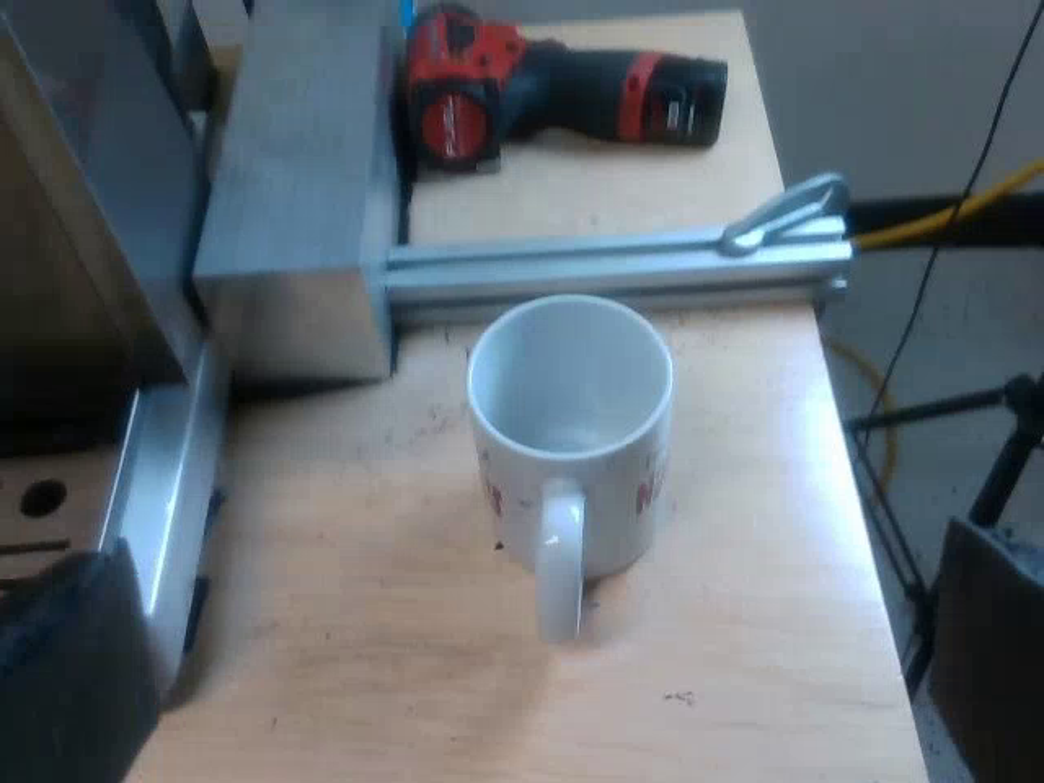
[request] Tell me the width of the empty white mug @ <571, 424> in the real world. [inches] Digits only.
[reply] 2.9
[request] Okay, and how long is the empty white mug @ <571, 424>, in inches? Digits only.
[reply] 4.9
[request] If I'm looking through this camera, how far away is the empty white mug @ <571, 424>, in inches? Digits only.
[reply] 17.8
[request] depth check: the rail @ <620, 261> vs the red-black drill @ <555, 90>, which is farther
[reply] red-black drill
